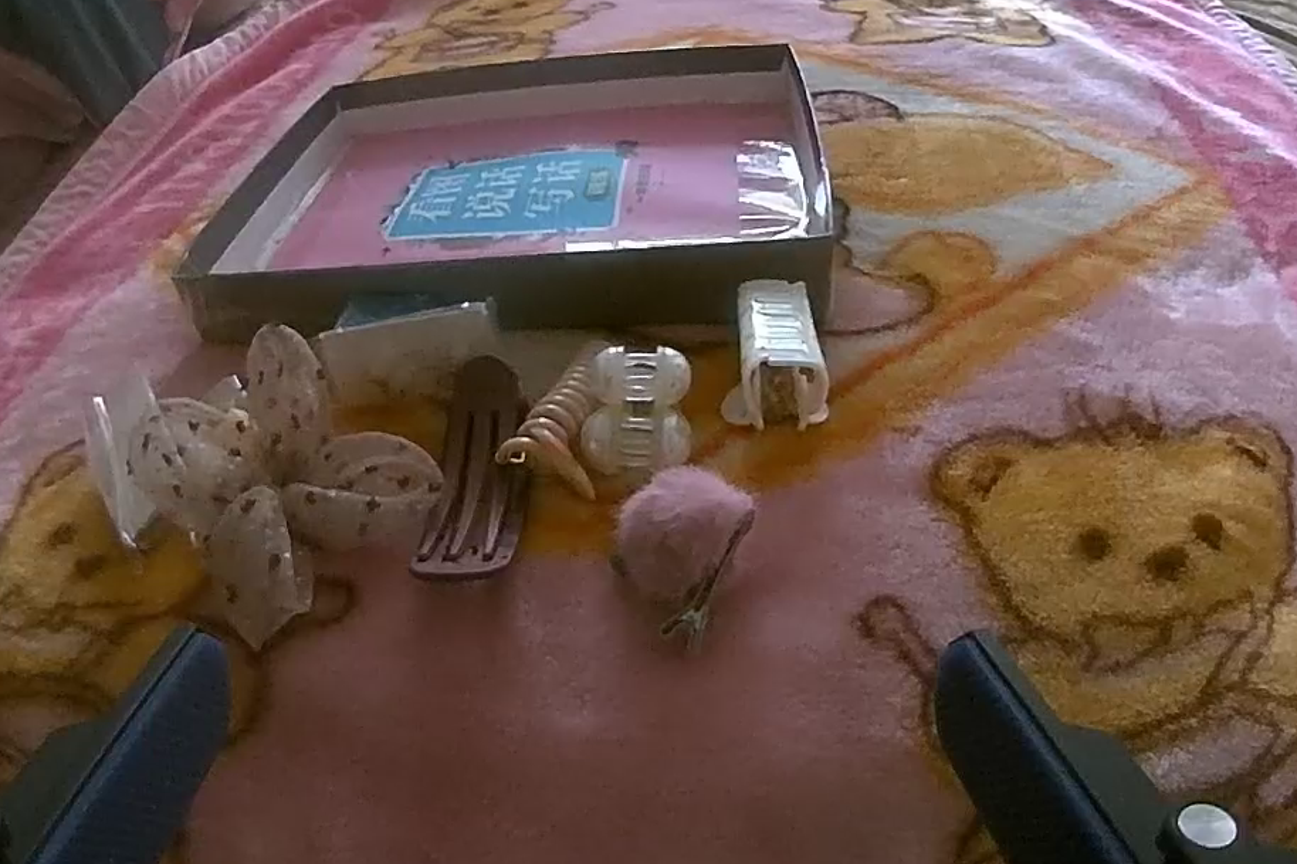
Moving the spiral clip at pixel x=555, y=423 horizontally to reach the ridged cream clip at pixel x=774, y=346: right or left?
right
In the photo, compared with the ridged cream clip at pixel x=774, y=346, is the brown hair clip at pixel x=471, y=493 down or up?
down
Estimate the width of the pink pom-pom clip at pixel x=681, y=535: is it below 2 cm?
no
